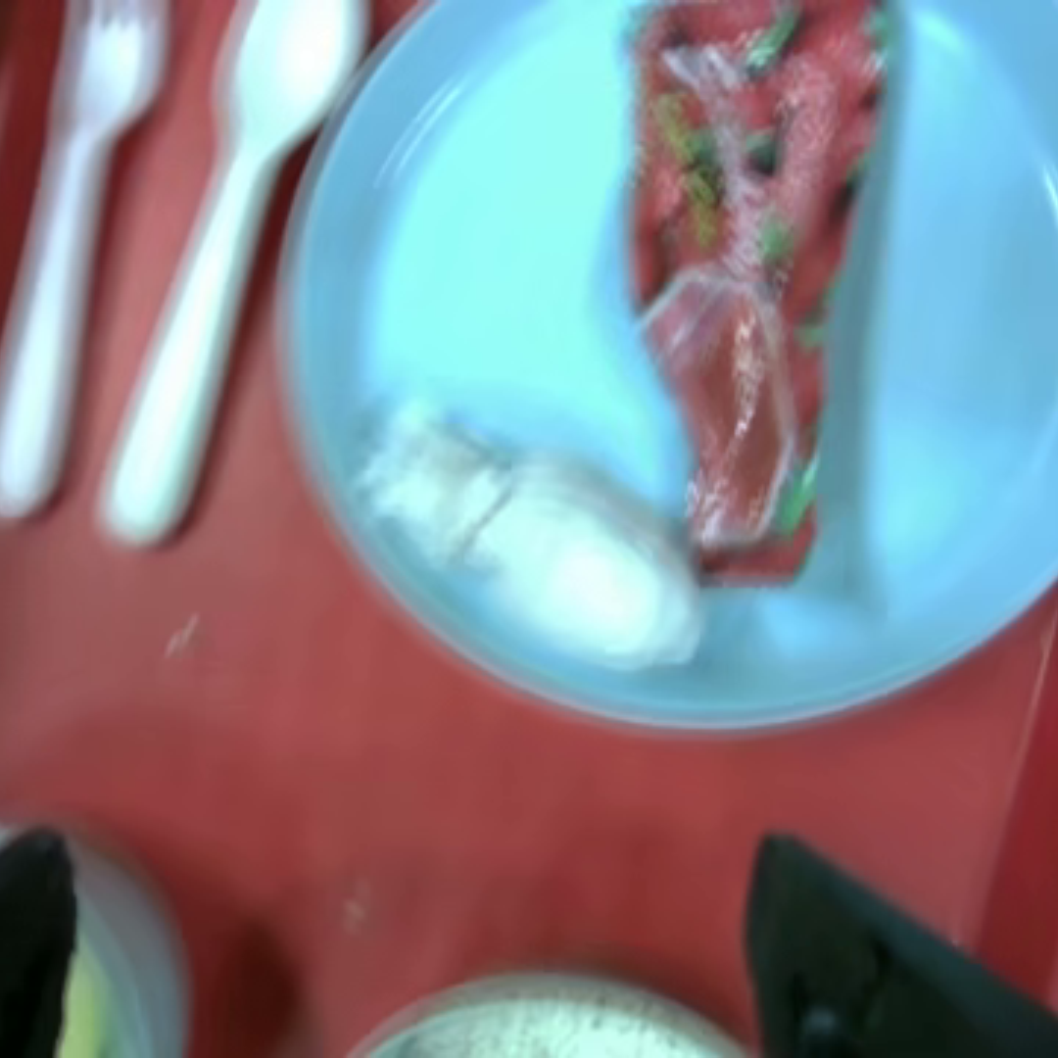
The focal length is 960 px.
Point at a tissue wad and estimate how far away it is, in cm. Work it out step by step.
Position in the image: (542, 553)
Endpoints: (379, 437), (694, 637)
Apparent size = √((694 - 379)² + (637 - 437)²) = 373 px
Actual size ≈ 9.0 cm
Distance = focal length × actual size / apparent size = 960 × 9.0 / 373 = 23.2 cm
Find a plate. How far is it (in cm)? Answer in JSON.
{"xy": [448, 239], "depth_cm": 23.7}
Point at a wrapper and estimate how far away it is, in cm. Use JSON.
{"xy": [745, 280], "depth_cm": 21.6}
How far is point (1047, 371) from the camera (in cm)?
20.0
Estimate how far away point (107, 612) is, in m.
0.260
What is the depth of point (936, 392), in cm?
21.1
